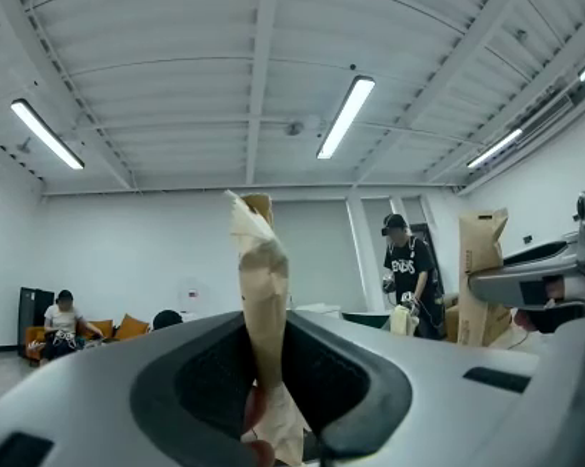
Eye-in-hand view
Q1. The surface at [139, 186] and the surface at [165, 136]: which is further from the camera?
A) the surface at [139, 186] B) the surface at [165, 136]
A1. A

Q2. The surface at [99, 166] and the surface at [190, 113]: which is further from the camera?
A) the surface at [190, 113] B) the surface at [99, 166]
A2. B

Q3. The surface at [129, 37] and the surface at [82, 254]: which is further from the camera?
A) the surface at [129, 37] B) the surface at [82, 254]
A3. B

Q4. Give me the depth of the surface at [218, 17].
A) 1.01 meters B) 0.50 meters
A4. A

Q5. What distance is there between the surface at [218, 17] and the surface at [165, 136]?
A) 4.12 meters B) 2.50 meters C) 1.52 meters
A5. C

Q6. Checking: how far is the surface at [139, 186] from the surface at [129, 37]?
A) 1.12 meters B) 1.58 meters C) 2.24 meters D) 3.17 meters
A6. C

